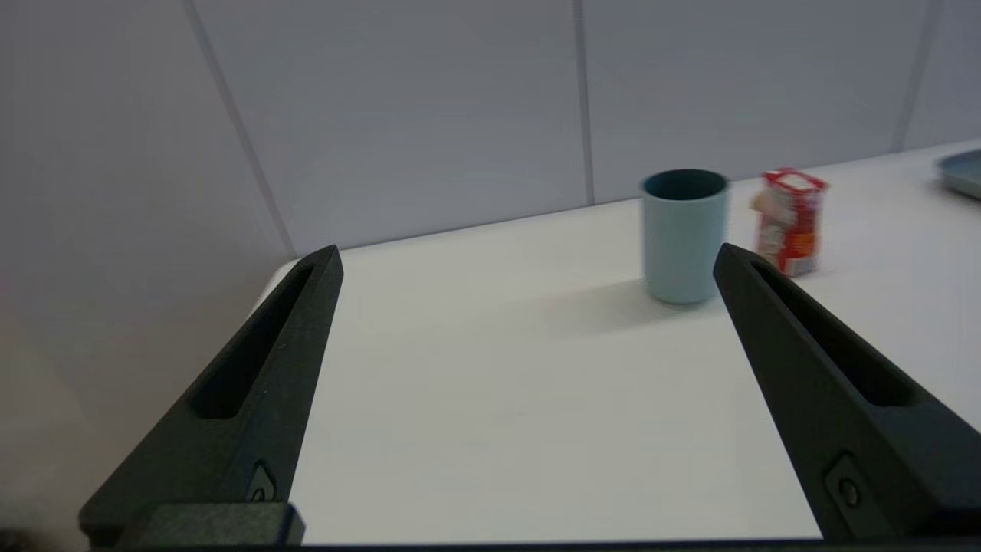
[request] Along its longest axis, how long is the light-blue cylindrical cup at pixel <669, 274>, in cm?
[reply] 12.0 cm
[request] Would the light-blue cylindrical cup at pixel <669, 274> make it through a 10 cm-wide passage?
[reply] yes
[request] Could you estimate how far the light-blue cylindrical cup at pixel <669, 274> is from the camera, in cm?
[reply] 42.8 cm
